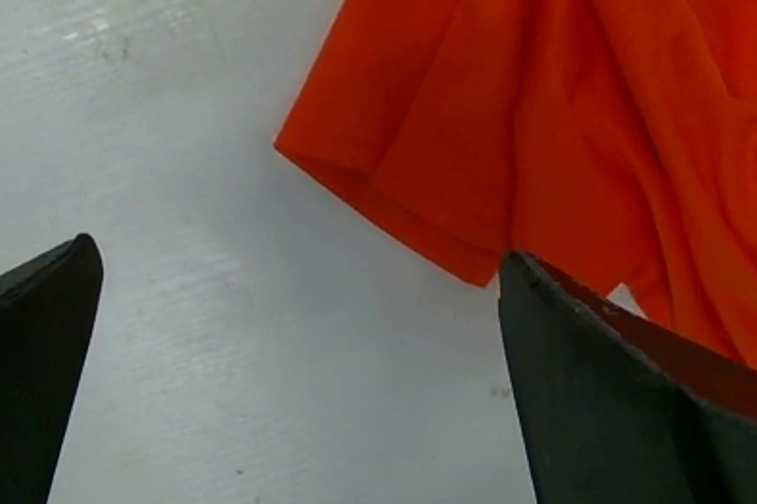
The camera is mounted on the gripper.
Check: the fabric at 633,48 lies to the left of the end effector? No
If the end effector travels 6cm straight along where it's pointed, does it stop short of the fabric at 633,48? Yes
